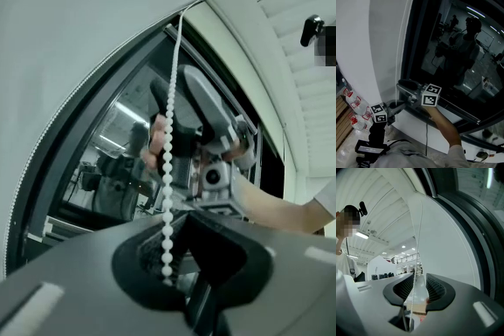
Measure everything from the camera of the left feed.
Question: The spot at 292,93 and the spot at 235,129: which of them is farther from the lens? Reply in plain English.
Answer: The spot at 292,93 sits farther back.

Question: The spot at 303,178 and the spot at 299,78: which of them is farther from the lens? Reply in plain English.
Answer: The spot at 303,178 sits farther back.

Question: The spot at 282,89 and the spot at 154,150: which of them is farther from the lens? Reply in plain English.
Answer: The spot at 282,89 sits farther back.

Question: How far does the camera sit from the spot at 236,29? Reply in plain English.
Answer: Somewhere near 22.2 inches.

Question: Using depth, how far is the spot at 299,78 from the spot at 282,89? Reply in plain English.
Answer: Roughly 13.3 inches.

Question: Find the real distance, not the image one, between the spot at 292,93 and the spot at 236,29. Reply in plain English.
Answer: About 37.1 inches, straight-line.

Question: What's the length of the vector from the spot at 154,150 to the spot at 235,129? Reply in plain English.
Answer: ~4.1 inches

